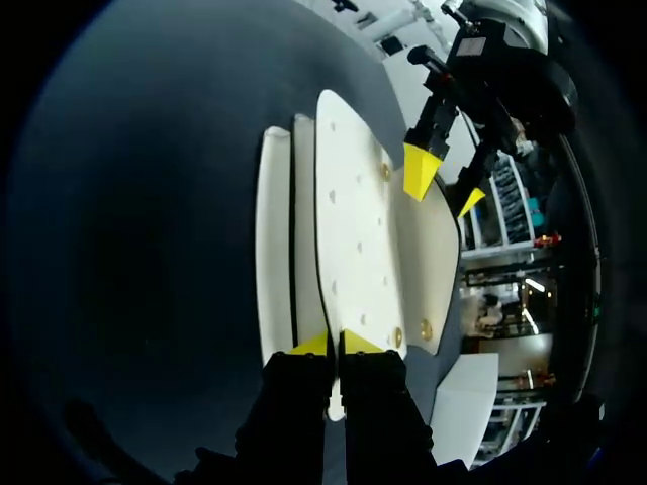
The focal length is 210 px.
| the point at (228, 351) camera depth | 4.2 inches |
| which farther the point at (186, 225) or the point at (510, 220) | The point at (510, 220) |
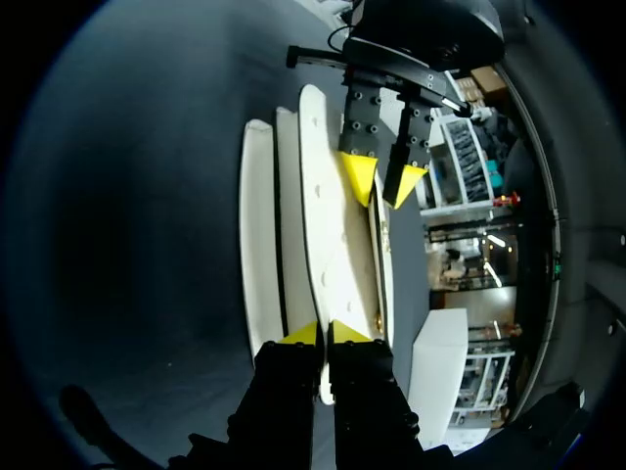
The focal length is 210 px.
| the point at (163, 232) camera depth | 3.4 inches |
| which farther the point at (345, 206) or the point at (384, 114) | The point at (384, 114) |
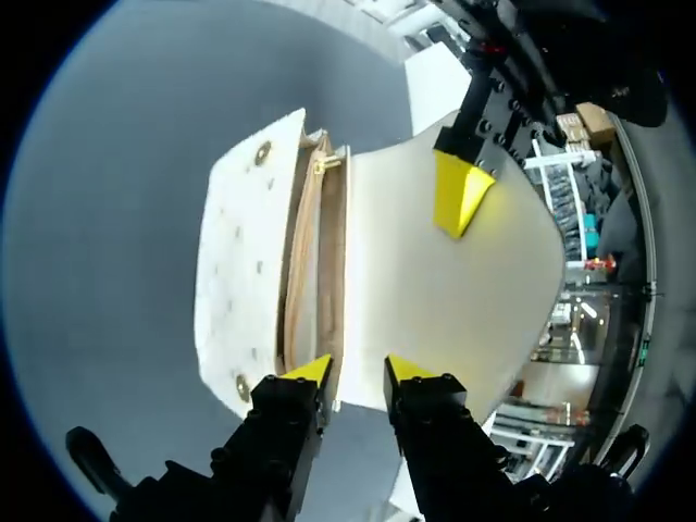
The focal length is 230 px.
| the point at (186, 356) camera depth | 7.0 inches |
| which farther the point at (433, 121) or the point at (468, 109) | The point at (433, 121) |
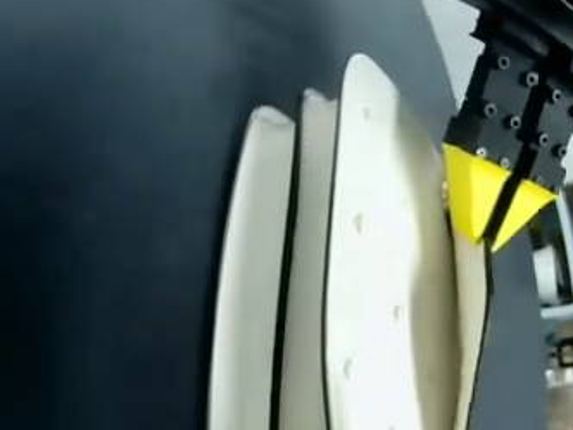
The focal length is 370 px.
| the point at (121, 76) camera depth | 5.7 inches |
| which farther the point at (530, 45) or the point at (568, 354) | The point at (568, 354) |
